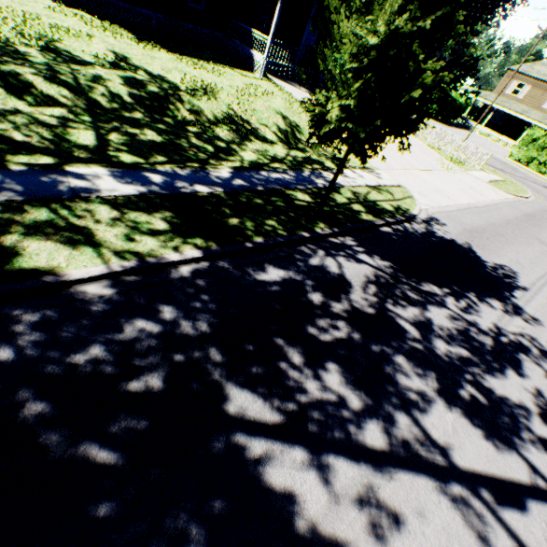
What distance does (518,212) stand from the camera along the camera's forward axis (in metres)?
16.6

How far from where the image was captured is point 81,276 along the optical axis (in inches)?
174

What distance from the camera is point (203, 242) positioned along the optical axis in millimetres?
5917

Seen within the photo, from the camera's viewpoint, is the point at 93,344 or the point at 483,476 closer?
the point at 93,344

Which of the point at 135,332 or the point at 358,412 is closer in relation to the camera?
the point at 135,332

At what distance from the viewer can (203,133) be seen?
32.8 ft

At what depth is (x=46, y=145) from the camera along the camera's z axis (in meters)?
6.64

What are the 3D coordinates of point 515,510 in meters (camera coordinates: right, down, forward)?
(3.25, 3.18, 4.25)

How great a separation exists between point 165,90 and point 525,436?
13608 mm

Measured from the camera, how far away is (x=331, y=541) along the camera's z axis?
3293 millimetres

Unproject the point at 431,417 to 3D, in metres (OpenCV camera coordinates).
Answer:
(2.48, 2.26, 4.88)

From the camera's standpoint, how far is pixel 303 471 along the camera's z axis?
12.1ft

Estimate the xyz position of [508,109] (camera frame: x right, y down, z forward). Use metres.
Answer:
(30.39, -21.35, 39.07)

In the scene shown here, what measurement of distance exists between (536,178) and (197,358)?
37291 millimetres

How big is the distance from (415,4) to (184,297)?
6.01 meters

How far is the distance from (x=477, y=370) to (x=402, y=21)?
644cm

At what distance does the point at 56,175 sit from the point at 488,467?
907 cm

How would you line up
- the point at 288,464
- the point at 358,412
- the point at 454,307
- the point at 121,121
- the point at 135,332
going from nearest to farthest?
the point at 288,464, the point at 135,332, the point at 358,412, the point at 454,307, the point at 121,121

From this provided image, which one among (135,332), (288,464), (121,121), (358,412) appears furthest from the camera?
(121,121)

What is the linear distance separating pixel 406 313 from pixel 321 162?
7.72 metres

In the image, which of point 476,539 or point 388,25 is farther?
point 388,25

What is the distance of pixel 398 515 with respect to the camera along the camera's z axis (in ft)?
12.1

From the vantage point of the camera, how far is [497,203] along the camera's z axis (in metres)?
16.6
